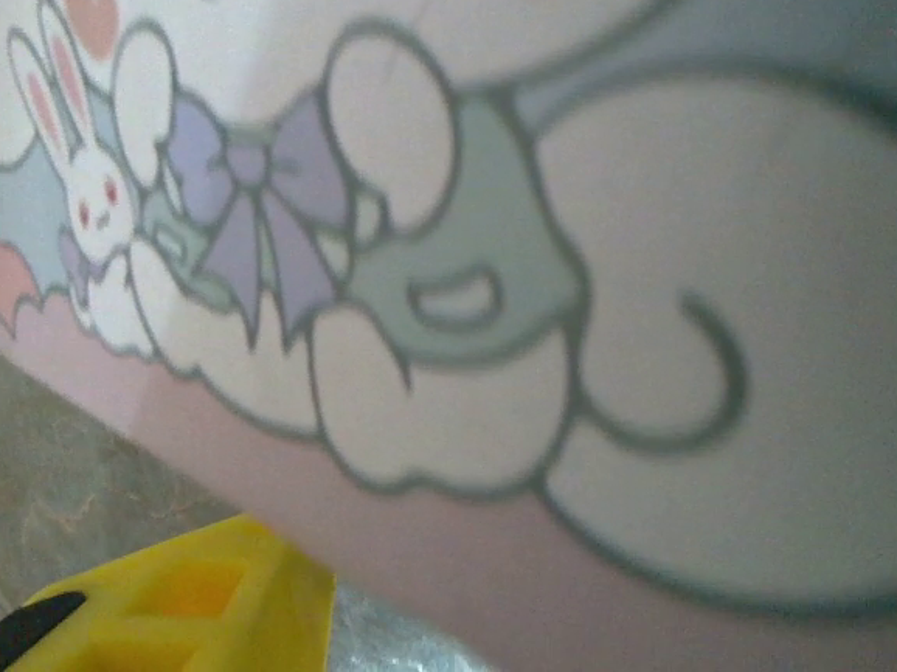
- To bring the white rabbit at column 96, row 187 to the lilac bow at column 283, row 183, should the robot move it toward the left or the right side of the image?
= right
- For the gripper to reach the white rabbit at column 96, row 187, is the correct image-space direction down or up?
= up
